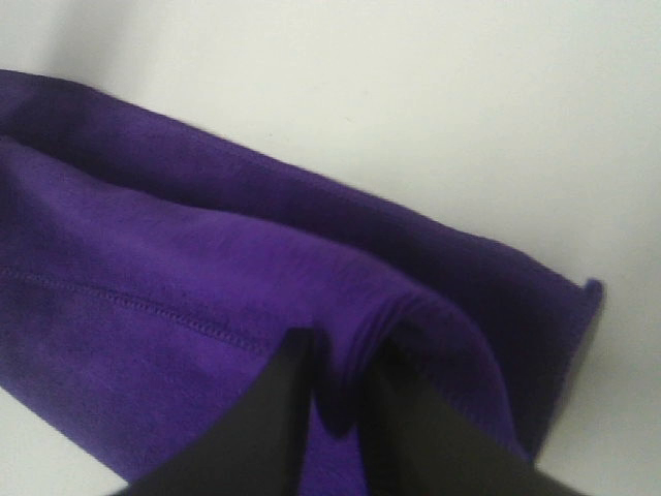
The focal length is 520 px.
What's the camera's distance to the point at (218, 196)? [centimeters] Somewhere near 18.2 cm.
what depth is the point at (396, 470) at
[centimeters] Its depth is about 7.0 cm.
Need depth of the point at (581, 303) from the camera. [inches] Around 5.4 in.
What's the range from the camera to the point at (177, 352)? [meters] I'd say 0.175 m.
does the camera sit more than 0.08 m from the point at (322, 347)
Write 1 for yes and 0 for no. 1
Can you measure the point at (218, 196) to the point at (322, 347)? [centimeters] That's roughly 9.3 cm.
